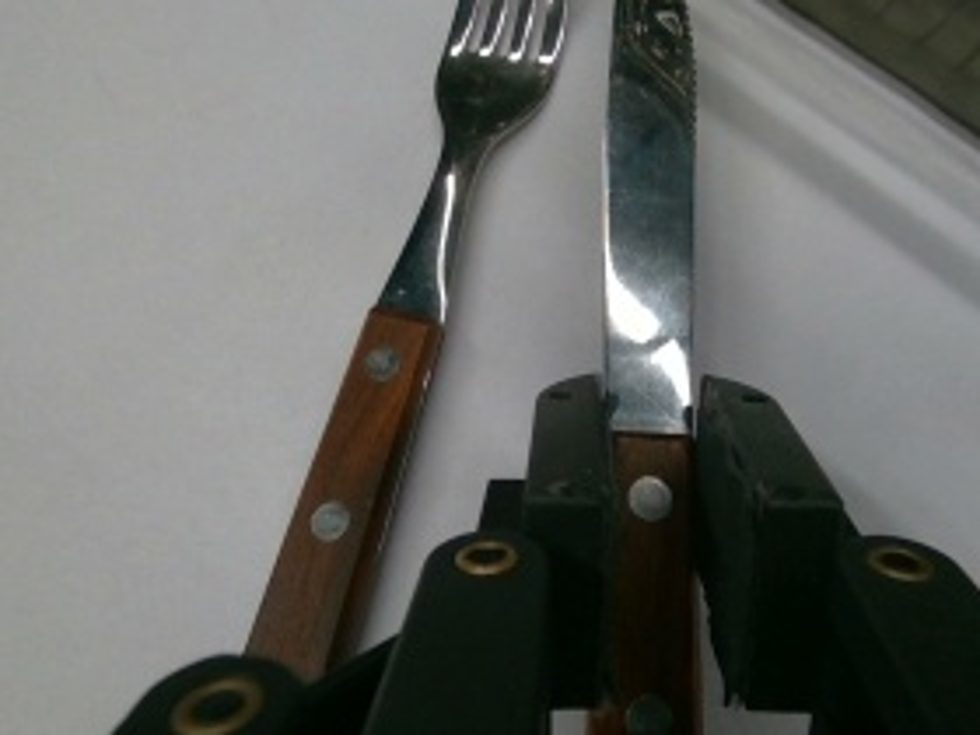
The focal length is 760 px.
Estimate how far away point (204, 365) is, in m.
0.13
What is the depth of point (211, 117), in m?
0.15
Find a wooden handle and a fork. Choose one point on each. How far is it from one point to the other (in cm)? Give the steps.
Wooden handle: pixel (313, 607), depth ≈ 11.2 cm
Fork: pixel (498, 61), depth ≈ 15.7 cm
Gap across the image ≈ 10.2 cm
Depth gap = 15.7 − 11.2 = 4.5 cm
Total distance = √(gap across the image² + depth gap²) = √(10.2² + 4.5²) = 11.1 cm
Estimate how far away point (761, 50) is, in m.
0.16
